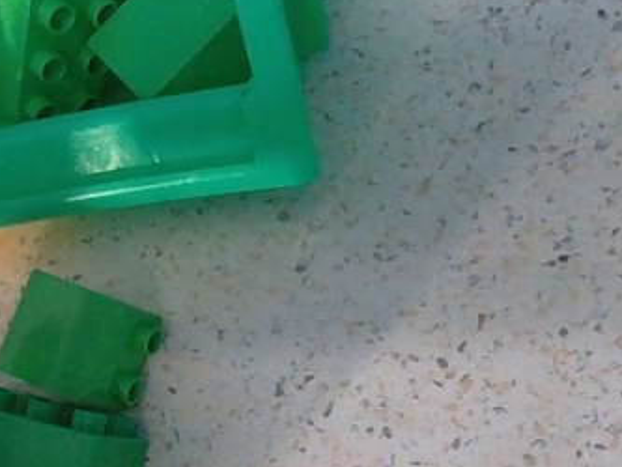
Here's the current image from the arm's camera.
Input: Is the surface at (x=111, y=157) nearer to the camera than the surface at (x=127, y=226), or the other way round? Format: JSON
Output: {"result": "surface at (x=111, y=157)"}
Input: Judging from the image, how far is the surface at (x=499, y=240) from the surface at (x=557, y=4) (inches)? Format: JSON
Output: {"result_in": 3}
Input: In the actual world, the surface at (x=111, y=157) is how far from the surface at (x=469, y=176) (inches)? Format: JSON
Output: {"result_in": 4}
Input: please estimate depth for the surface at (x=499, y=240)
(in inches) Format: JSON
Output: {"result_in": 8}
